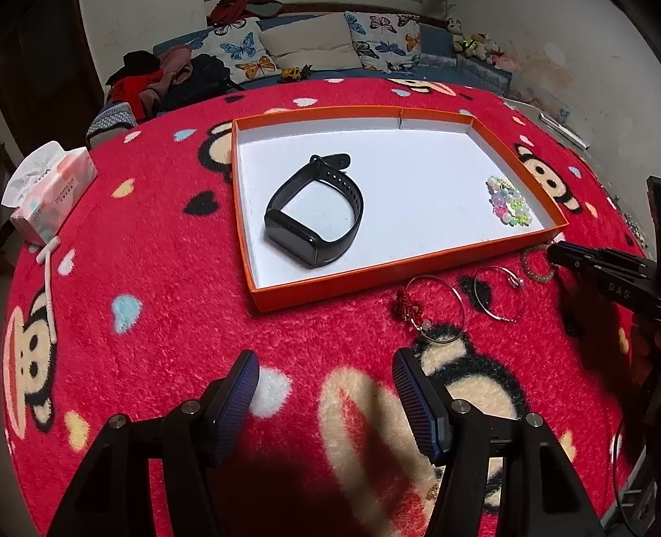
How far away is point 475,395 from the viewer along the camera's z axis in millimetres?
137

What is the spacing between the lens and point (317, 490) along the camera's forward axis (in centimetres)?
10.7

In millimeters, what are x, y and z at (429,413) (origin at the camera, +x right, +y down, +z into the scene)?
(32, 46, 73)

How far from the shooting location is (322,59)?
1.273 m

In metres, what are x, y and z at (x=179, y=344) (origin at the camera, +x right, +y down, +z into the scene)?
(-0.095, 0.047, 0.145)

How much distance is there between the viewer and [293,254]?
17.7 cm

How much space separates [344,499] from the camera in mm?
104

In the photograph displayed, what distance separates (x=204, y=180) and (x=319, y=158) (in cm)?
11.1

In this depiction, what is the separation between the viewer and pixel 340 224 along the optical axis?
197 millimetres

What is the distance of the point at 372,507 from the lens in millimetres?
101

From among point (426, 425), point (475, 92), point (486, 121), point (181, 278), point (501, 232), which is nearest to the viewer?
point (426, 425)

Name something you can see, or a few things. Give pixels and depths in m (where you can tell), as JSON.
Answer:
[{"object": "black fitness band", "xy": [315, 217]}, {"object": "orange tray", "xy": [276, 300], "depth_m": 0.146}, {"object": "red knot charm", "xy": [431, 309], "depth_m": 0.168}]

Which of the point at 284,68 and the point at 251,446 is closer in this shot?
the point at 251,446

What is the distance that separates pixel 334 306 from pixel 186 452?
0.123 m

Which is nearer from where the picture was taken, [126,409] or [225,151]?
[126,409]

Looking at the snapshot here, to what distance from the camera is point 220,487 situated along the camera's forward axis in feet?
0.335

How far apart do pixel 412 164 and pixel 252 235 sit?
0.171 m

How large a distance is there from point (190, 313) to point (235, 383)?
0.086 metres
